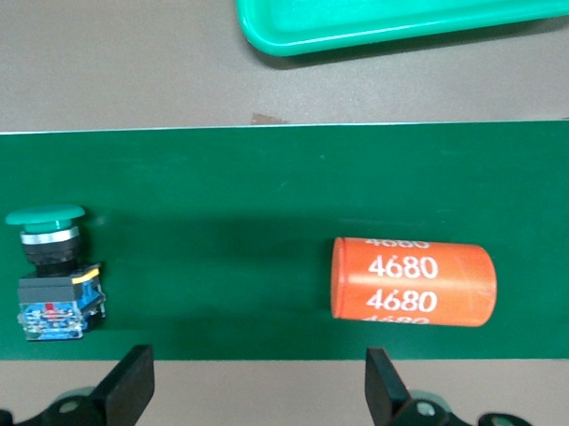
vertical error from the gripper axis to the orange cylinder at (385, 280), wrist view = Up: 44 millimetres
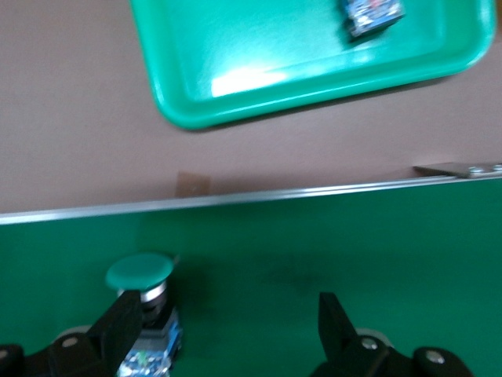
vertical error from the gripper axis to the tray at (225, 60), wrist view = Up: 154 millimetres
